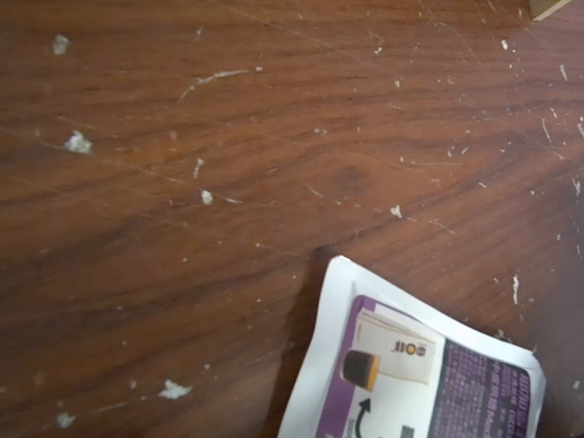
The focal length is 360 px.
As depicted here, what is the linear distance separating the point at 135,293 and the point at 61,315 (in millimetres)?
17

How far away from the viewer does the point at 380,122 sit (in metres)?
0.145

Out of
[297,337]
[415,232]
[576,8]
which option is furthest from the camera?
[576,8]

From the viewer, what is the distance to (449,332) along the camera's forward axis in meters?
0.135

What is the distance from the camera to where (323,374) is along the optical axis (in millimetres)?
114

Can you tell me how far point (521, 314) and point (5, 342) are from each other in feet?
0.639

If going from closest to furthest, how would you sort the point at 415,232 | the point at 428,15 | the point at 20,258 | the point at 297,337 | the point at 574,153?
the point at 20,258 → the point at 297,337 → the point at 415,232 → the point at 428,15 → the point at 574,153

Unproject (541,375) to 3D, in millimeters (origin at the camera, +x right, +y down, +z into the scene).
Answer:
(122, 72, 159)

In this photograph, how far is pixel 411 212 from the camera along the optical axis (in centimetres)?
14.5

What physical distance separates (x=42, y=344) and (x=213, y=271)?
0.043 metres

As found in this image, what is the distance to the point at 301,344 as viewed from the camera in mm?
118

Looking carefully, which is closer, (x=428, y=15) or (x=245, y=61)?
(x=245, y=61)

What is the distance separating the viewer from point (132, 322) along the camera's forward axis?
101 millimetres

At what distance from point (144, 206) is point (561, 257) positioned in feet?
0.681

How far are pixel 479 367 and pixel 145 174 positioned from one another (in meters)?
0.137

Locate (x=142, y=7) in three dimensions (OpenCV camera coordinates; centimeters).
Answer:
(-4.2, -5.6, 11.5)

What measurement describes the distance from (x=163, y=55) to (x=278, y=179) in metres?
0.047

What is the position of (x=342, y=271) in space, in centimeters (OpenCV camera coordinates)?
(1.8, 1.8, 12.4)

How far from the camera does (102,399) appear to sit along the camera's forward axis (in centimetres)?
9.6

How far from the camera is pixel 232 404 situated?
107mm

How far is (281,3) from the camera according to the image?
13.4 cm

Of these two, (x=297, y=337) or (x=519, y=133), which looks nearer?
(x=297, y=337)

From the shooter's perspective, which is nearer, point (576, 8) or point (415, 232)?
point (415, 232)
